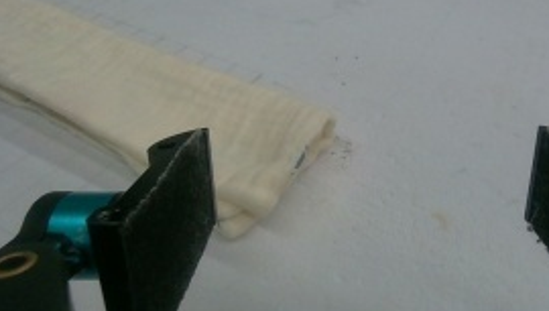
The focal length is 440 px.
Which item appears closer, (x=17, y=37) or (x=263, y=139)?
(x=263, y=139)

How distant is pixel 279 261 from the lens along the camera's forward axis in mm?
177

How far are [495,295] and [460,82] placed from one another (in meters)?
0.136

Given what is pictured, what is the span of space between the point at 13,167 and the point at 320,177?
143 millimetres

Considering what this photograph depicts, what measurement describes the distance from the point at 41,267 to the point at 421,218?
0.507ft

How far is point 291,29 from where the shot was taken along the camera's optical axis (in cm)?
29.9

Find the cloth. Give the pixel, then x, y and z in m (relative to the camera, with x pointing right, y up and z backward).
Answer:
[98,86], at (-0.091, 0.036, -0.241)

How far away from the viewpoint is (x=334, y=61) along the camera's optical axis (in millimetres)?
271

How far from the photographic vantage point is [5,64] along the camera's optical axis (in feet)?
0.822

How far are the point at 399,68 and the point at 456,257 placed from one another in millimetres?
131

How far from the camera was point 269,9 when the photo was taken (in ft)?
1.052

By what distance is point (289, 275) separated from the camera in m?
0.173

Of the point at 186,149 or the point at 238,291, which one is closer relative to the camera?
the point at 186,149

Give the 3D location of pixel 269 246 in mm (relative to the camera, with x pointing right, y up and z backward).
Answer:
(-1, -37, -183)

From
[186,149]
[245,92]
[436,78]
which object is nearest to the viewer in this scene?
[186,149]

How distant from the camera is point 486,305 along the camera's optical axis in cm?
15.9

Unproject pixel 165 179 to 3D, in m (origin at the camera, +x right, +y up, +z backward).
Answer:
(-0.020, -0.004, -0.085)

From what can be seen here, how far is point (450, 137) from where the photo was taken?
0.221 m
